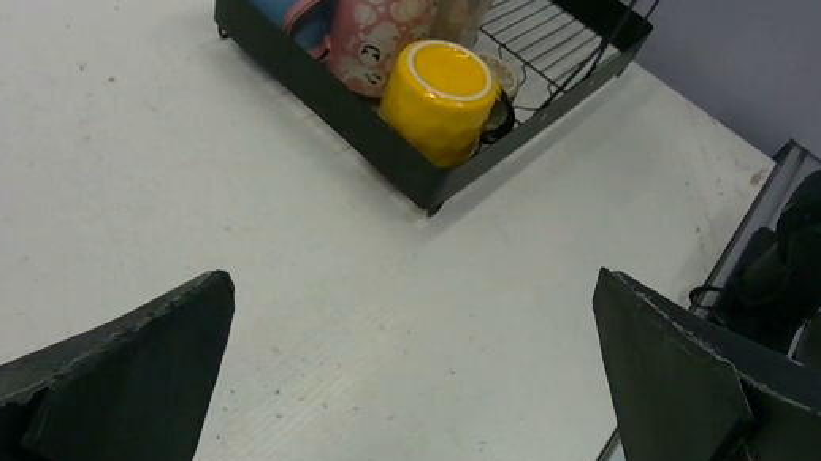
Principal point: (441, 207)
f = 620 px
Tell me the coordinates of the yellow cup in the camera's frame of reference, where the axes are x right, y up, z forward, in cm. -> (-0.1, 8.3, 46.0)
